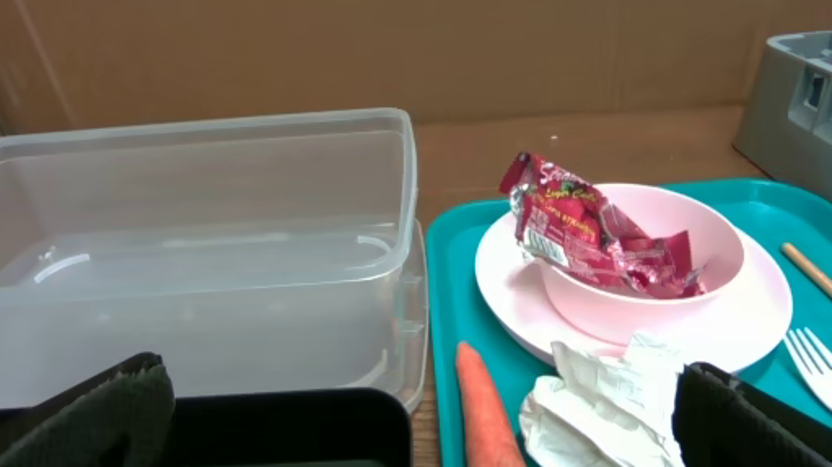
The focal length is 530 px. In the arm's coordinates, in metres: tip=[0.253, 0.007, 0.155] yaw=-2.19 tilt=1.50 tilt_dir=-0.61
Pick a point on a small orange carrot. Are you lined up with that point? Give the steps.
Small orange carrot: at (484, 422)
Where the gripper would land if lowered vertically: below the picture
Error right in the picture ≈ 0.020 m
Error up in the picture ≈ 0.096 m
Picture right, in the arm's axes = (cos(yaw), sin(yaw)) = (cos(-2.19), sin(-2.19)) = (-0.580, -0.814)
Picture up, in the arm's axes = (-sin(yaw), cos(yaw)) = (0.814, -0.580)
Move = error right · picture right + error up · picture up = 0.020 · (-0.580, -0.814) + 0.096 · (0.814, -0.580) = (0.067, -0.072) m
Target = tip + move = (0.253, 0.007) + (0.067, -0.072) = (0.320, -0.065) m
Distance to move = √(0.067² + (-0.072)²) = 0.098 m
Lined up (within 0.02 m)? 0.098 ≥ 0.02, so no
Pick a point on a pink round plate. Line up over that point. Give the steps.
Pink round plate: at (749, 314)
Where the gripper would land if lowered vertically: below the picture
Error right in the picture ≈ 0.175 m
Error up in the picture ≈ 0.158 m
Picture right, in the arm's axes = (cos(yaw), sin(yaw)) = (cos(-2.19), sin(-2.19)) = (-0.580, -0.814)
Picture up, in the arm's axes = (-sin(yaw), cos(yaw)) = (0.814, -0.580)
Move = error right · picture right + error up · picture up = 0.175 · (-0.580, -0.814) + 0.158 · (0.814, -0.580) = (0.027, -0.234) m
Target = tip + move = (0.253, 0.007) + (0.027, -0.234) = (0.280, -0.227) m
Distance to move = √(0.027² + (-0.234)²) = 0.236 m
Lined up already (within 0.02 m)? 0.236 ≥ 0.02, so no
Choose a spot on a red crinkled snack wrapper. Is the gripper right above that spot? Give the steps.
Red crinkled snack wrapper: at (595, 226)
Where the gripper would land if lowered vertically: below the picture
Error right in the picture ≈ 0.098 m
Error up in the picture ≈ 0.210 m
Picture right, in the arm's axes = (cos(yaw), sin(yaw)) = (cos(-2.19), sin(-2.19)) = (-0.580, -0.814)
Picture up, in the arm's axes = (-sin(yaw), cos(yaw)) = (0.814, -0.580)
Move = error right · picture right + error up · picture up = 0.098 · (-0.580, -0.814) + 0.210 · (0.814, -0.580) = (0.114, -0.202) m
Target = tip + move = (0.253, 0.007) + (0.114, -0.202) = (0.367, -0.195) m
Distance to move = √(0.114² + (-0.202)²) = 0.232 m
Lined up (within 0.02 m)? 0.232 ≥ 0.02, so no
